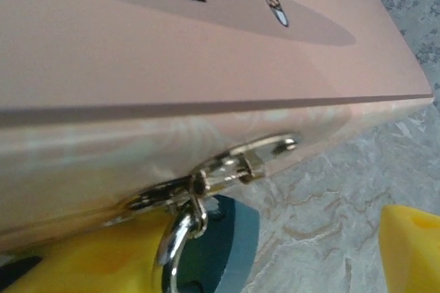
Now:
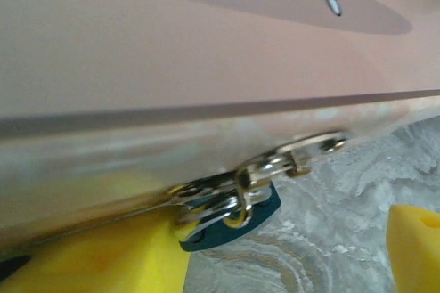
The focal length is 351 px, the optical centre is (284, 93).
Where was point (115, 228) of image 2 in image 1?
on the gripper
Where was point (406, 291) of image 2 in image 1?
on the gripper
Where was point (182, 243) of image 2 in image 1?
on the gripper
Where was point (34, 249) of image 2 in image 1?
on the gripper
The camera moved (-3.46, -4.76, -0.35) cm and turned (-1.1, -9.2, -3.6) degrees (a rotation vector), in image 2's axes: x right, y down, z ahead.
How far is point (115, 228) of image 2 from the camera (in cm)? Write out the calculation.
In image 1: it moves with the camera, so can't triangulate
Estimated depth ≈ 7.5 cm
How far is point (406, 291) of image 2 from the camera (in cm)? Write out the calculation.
In image 1: it moves with the camera, so can't triangulate
Estimated depth ≈ 7.8 cm
